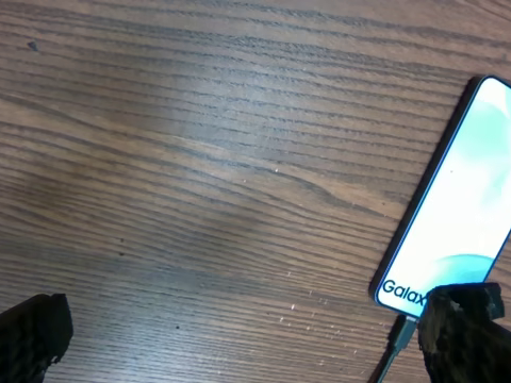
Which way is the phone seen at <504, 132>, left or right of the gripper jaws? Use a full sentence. Compared with the jaws, the phone seen at <504, 132> is off to the right.
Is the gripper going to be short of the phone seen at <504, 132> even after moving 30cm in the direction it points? nope
